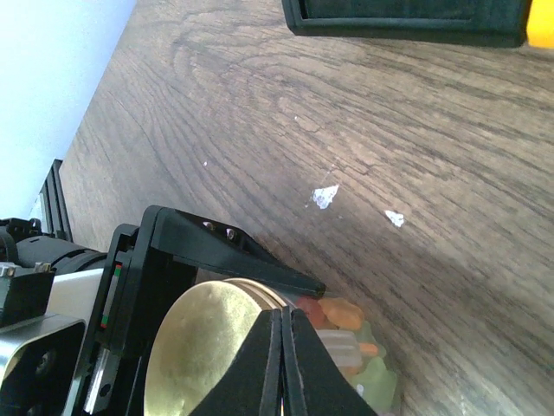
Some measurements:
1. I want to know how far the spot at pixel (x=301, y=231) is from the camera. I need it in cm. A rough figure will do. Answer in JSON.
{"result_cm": 19}
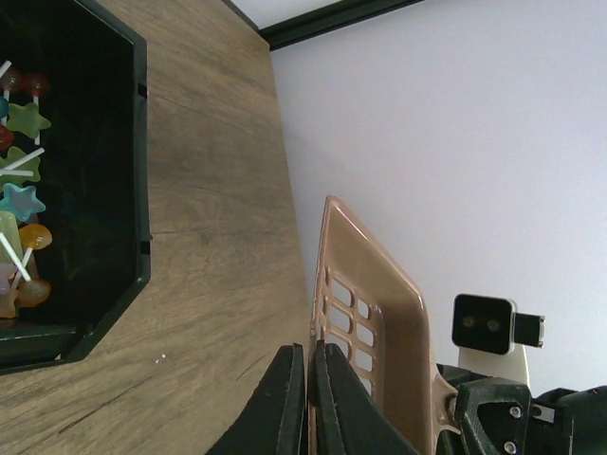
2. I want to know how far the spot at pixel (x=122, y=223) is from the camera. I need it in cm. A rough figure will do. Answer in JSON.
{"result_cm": 19}
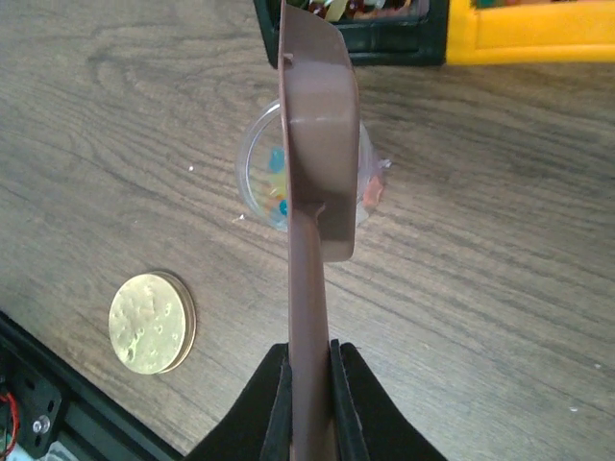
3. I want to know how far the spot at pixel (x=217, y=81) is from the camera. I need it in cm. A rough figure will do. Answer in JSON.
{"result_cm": 32}
